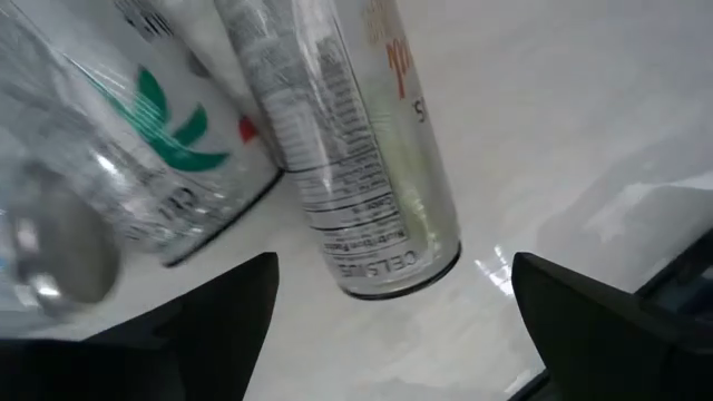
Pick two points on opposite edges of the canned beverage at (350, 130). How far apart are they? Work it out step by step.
Physical span ≈ 4.8 cm
Edge pixels: (285, 158), (423, 100)
Span in pixels = √((423 - 285)² + (158 - 100)²) = 150 px
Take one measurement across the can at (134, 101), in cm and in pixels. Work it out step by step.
Physical span ≈ 5.0 cm
Edge pixels: (54, 169), (191, 55)
Span in pixels = √((191 - 54)² + (169 - 55)²) = 178 px
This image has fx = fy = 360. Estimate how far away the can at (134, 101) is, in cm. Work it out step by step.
Distance = focal length × physical span / span in pixels = 360 × 5.0 / 178 = 10.1 cm
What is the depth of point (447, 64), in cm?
16.6
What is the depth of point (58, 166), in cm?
9.9
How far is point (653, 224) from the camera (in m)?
0.219
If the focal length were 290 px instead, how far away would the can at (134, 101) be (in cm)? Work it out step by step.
Distance = focal length × physical span / span in pixels = 290 × 5.0 / 178 = 8.1 cm
